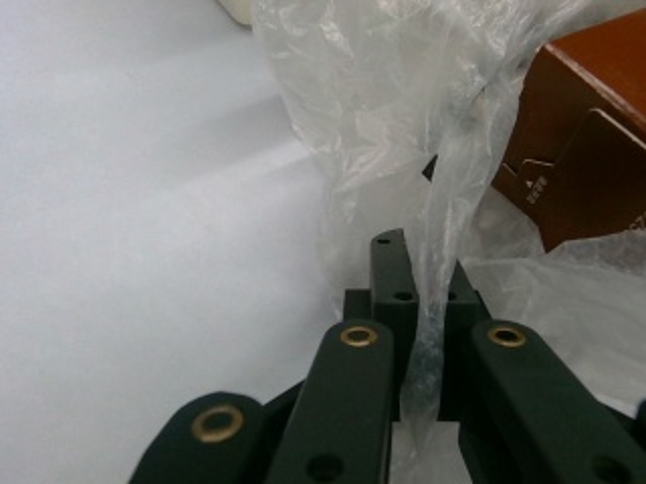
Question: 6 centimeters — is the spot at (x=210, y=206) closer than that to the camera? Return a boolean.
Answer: False

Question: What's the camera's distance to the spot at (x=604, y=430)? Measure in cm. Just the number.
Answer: 4.7

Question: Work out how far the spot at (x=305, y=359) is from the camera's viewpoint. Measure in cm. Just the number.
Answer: 10.5

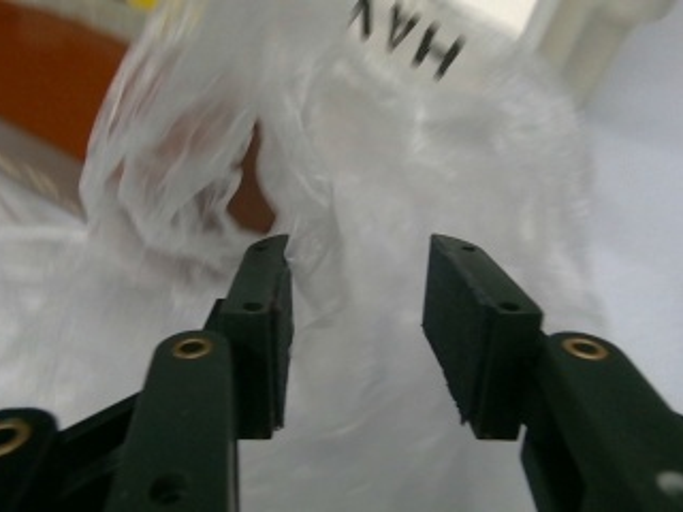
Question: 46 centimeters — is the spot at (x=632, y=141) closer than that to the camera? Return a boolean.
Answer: True

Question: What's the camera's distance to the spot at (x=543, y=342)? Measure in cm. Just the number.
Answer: 7.4

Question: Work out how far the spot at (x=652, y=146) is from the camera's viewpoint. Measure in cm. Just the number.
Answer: 19.2

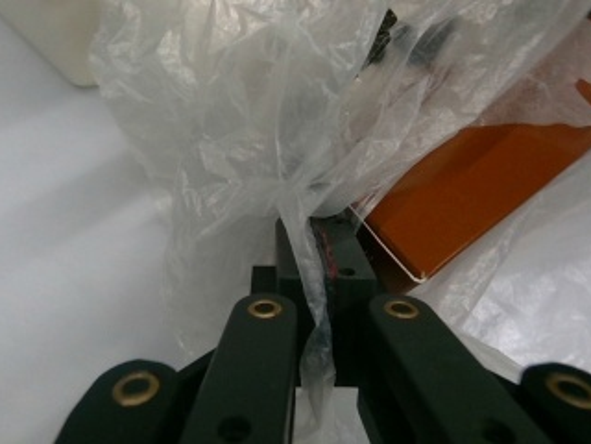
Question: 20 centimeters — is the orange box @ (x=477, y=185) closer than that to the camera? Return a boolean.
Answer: True

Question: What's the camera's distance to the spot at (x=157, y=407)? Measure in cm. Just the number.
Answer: 4.9

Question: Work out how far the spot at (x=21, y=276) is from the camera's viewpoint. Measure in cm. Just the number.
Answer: 12.5

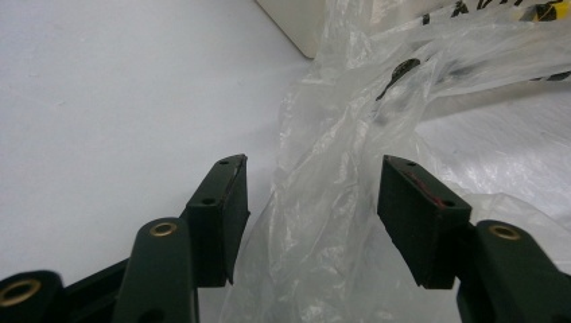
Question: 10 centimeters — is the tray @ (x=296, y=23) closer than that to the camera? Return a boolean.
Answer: False

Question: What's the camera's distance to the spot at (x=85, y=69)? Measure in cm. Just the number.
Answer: 16.4

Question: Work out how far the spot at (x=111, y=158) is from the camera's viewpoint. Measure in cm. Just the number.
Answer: 13.0

